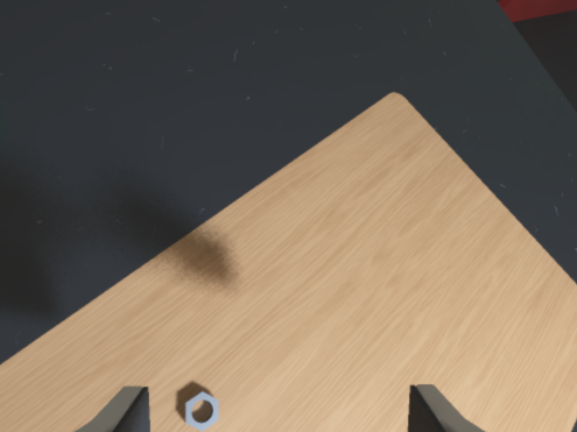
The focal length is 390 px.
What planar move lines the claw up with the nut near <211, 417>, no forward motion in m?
Left: 0.042 m, down: 0.048 m
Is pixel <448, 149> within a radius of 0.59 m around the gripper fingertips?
Yep
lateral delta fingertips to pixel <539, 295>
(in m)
Right: 0.244 m
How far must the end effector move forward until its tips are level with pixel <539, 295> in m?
0.209 m
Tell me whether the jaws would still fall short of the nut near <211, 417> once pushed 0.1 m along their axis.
Nope
